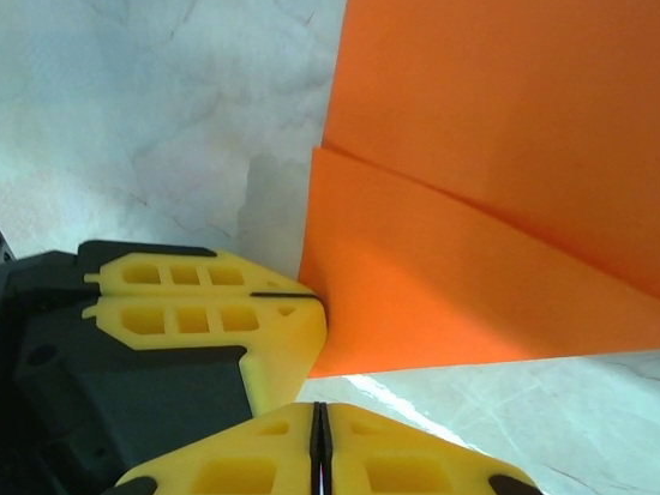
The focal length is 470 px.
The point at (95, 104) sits 19 centimeters from the camera.
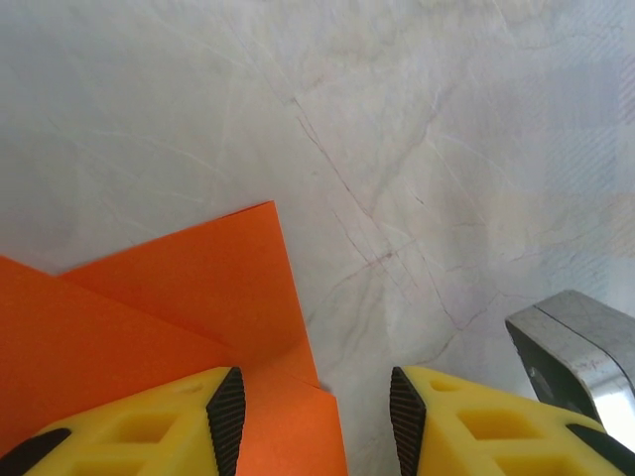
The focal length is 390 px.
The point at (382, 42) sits 12 centimeters from the camera.
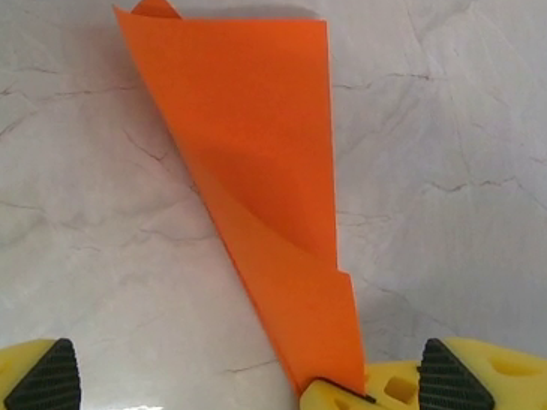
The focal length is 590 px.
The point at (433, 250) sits 27 centimeters from the camera.
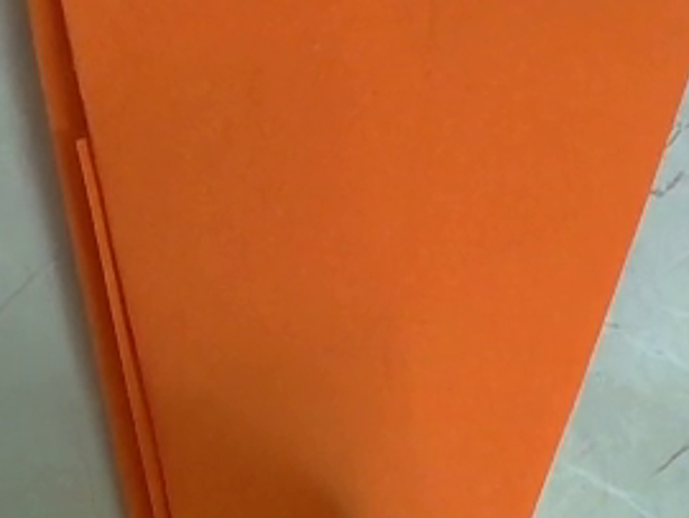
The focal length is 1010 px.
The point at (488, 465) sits 11 centimeters from the camera.
